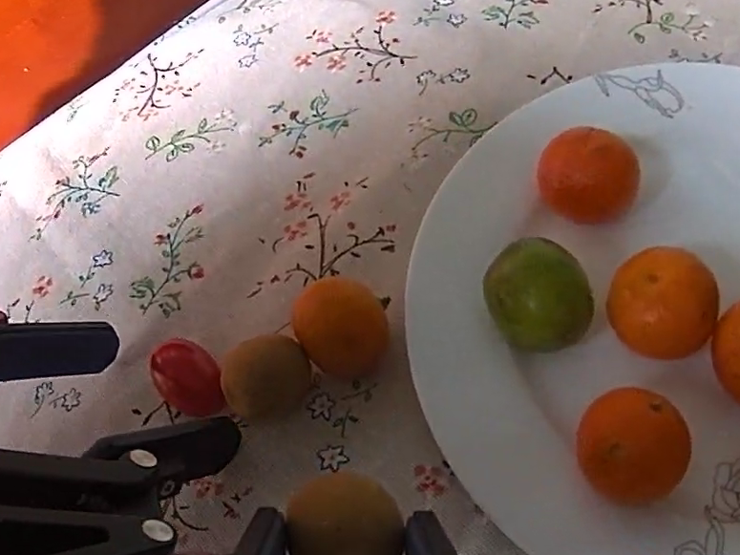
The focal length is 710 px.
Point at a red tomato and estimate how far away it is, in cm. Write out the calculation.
Pixel: (188, 378)
Opposite edges: (153, 383), (219, 373)
Size in pixels = √((219 - 153)² + (383 - 373)²) = 67 px
Physical size ≈ 2.2 cm
Distance = focal length · physical size / size in pixels = 710 · 2.2 / 67 = 23.3 cm
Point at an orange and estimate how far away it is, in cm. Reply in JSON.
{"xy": [661, 306], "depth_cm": 17.5}
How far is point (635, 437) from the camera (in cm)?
15.9
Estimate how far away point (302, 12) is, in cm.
33.2
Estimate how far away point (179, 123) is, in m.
0.316
